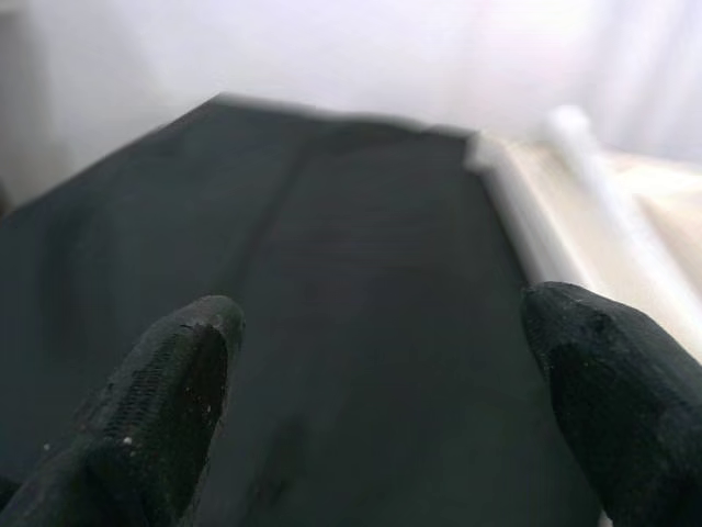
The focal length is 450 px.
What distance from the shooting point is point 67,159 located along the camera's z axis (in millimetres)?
851

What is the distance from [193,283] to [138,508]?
266 mm

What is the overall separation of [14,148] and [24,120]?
0.184 ft

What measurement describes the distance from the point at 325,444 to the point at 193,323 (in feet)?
0.56

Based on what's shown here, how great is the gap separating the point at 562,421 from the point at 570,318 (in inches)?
0.79

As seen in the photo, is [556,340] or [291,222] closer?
[556,340]

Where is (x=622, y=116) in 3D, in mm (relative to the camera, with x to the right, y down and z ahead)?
(387, -212, 641)

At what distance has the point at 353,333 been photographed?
303mm

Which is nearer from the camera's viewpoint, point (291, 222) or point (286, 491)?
point (286, 491)

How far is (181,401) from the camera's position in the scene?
0.07m

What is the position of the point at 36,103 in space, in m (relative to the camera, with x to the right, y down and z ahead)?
(-0.586, -0.294, 0.819)

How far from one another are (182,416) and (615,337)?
7.0 cm

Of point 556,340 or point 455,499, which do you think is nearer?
point 556,340

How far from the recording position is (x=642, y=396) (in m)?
0.06

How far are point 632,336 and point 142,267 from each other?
1.034 ft

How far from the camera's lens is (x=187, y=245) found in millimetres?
352

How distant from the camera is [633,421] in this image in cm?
6.5

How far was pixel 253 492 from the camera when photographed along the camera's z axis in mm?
202

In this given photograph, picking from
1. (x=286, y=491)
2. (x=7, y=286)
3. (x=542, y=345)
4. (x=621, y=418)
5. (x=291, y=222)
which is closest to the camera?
(x=621, y=418)

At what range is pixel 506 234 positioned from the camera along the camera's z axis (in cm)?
45.6

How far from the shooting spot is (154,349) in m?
0.07

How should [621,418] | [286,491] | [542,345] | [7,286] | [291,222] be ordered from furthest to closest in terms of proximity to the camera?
[291,222], [7,286], [286,491], [542,345], [621,418]

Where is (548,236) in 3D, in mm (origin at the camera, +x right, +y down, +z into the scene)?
(173, -24, 396)
